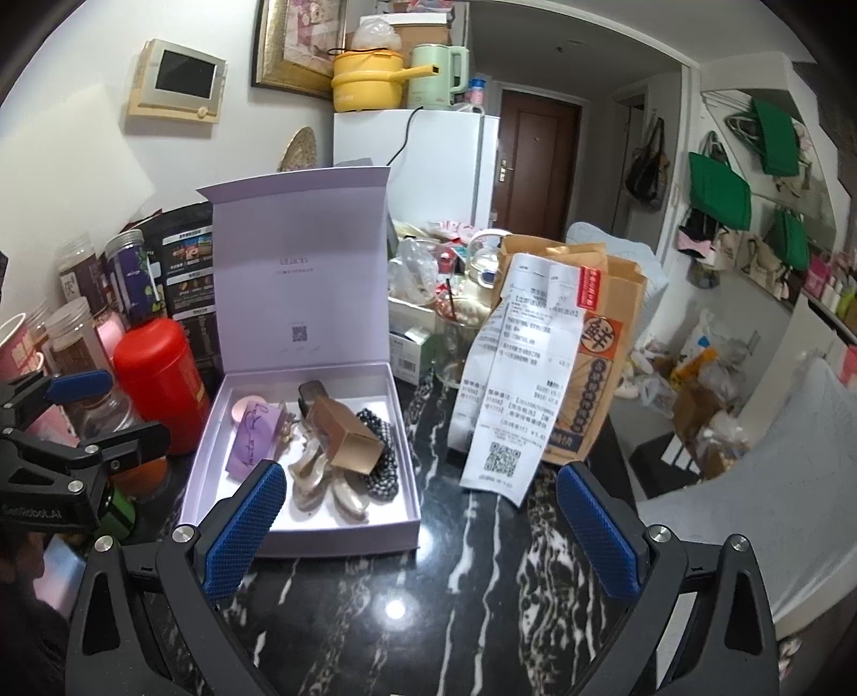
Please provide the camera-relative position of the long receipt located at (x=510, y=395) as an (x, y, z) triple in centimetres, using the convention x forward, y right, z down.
(31.7, 8.7, 2.9)
